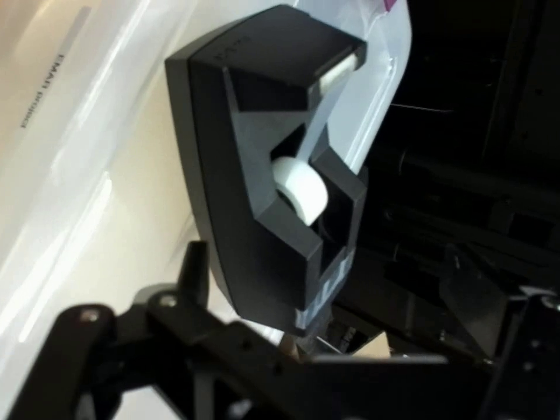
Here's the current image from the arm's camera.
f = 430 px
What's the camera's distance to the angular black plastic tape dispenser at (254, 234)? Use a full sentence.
The distance from the camera to the angular black plastic tape dispenser at (254, 234) is 0.195m.
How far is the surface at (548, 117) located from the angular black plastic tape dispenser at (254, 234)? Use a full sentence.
The direct distance between the surface at (548, 117) and the angular black plastic tape dispenser at (254, 234) works out to 0.596m.
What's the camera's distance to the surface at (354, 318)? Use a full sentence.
Relative to the camera, the surface at (354, 318) sits at a depth of 1.491m.
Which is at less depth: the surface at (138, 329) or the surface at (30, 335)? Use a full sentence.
In the depth comparison of the surface at (138, 329) and the surface at (30, 335), the closer one is the surface at (138, 329).
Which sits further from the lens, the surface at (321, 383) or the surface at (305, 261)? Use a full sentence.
Of the surface at (305, 261) and the surface at (321, 383), the one farther from the camera is the surface at (305, 261).
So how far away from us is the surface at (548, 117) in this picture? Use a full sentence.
The surface at (548, 117) sits 0.628m from the camera.
